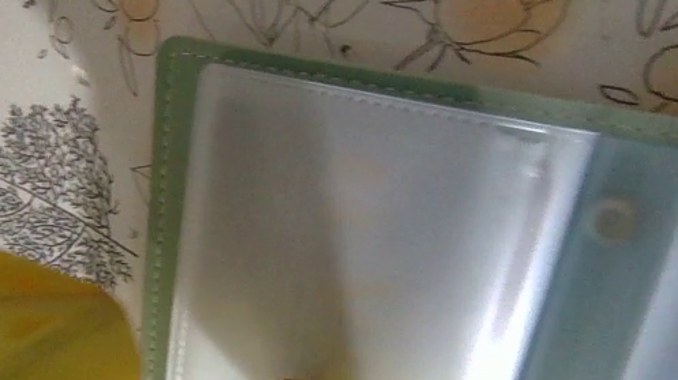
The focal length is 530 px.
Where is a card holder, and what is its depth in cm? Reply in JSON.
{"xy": [450, 254], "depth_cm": 8.5}
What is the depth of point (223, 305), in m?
0.110
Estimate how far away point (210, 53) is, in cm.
10.6
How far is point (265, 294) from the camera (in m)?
0.104
